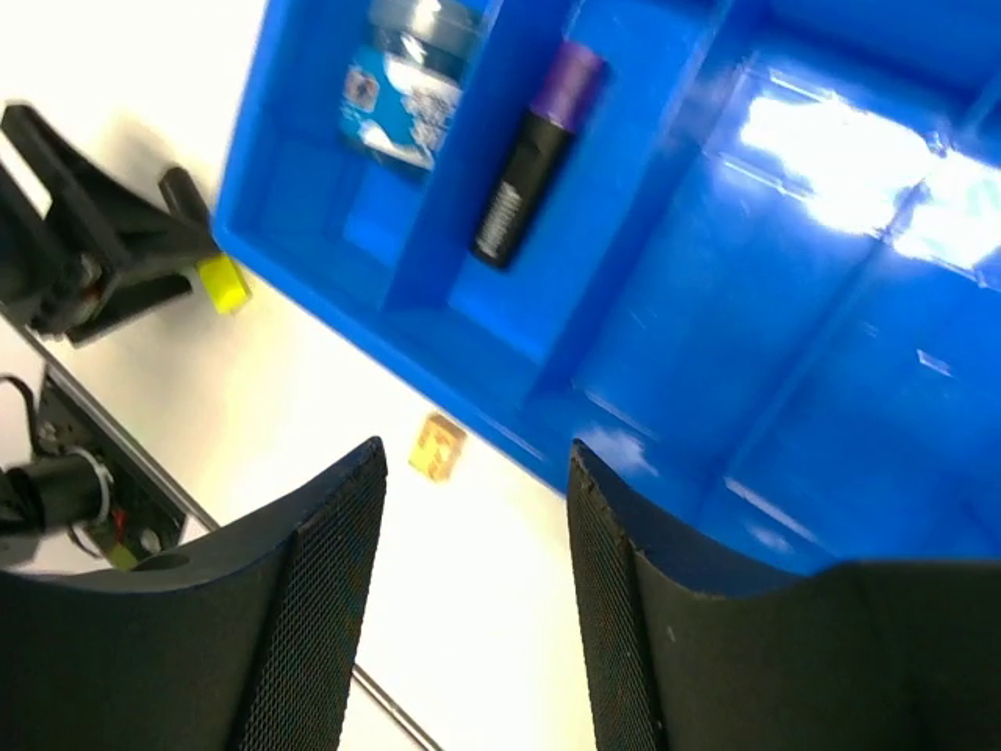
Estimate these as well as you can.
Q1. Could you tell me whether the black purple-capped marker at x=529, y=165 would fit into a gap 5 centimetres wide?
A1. yes

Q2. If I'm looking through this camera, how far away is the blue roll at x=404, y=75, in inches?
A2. 9.8 inches

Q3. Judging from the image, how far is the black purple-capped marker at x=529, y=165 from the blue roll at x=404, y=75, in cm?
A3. 6.6 centimetres

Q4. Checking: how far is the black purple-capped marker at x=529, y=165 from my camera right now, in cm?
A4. 28.0 centimetres

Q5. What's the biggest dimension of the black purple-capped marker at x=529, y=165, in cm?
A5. 10.3 centimetres

